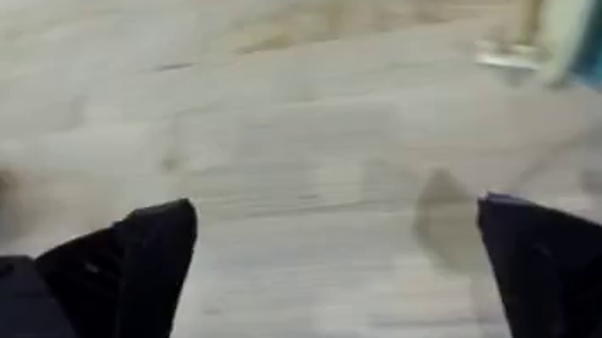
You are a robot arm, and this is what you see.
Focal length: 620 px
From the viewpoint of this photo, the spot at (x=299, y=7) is 505 millimetres away.
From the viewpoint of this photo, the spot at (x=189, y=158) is 533 millimetres away.
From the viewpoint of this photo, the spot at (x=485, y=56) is 448 millimetres away.
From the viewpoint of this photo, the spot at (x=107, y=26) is 567 millimetres away.
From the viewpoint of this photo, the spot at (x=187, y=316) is 527 millimetres away.
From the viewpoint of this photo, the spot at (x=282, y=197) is 502 millimetres away.
